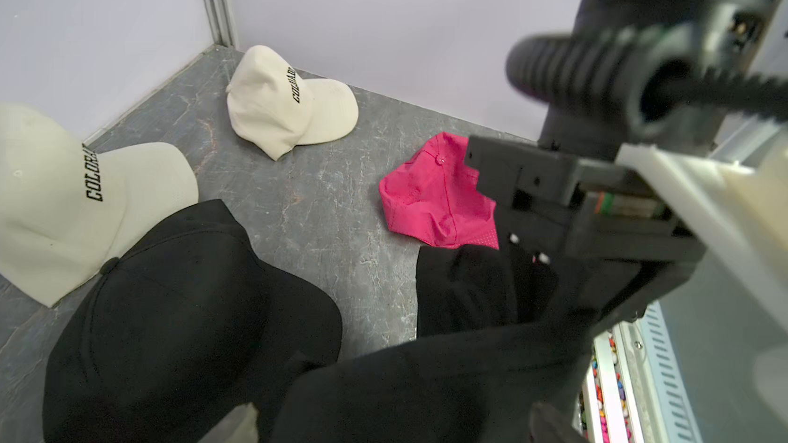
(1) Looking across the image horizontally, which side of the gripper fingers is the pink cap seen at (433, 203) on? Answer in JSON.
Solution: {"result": "right"}
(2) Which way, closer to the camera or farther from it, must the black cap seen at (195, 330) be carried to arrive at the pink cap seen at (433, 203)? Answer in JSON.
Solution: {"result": "farther"}
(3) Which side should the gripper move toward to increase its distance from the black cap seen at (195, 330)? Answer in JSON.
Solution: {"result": "right"}
